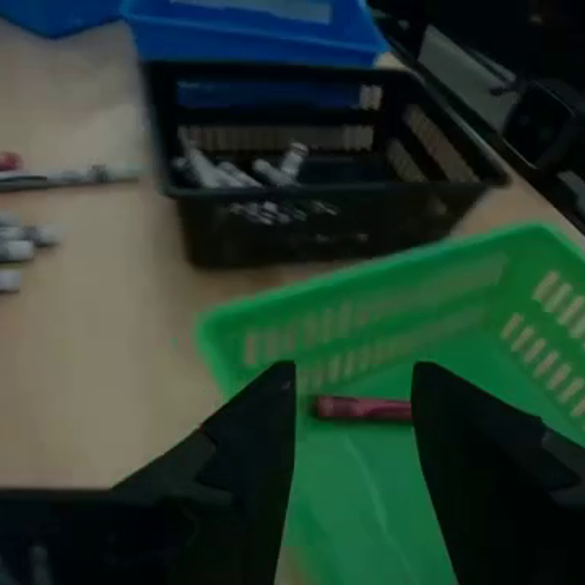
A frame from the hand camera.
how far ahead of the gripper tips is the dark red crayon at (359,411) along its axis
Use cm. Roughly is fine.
7
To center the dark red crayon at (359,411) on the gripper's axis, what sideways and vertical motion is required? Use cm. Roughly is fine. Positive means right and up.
1, -5
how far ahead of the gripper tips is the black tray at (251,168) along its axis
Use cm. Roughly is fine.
21
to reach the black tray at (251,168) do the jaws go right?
no
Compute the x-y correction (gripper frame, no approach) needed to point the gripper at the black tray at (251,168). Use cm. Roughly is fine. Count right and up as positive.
-4, 2
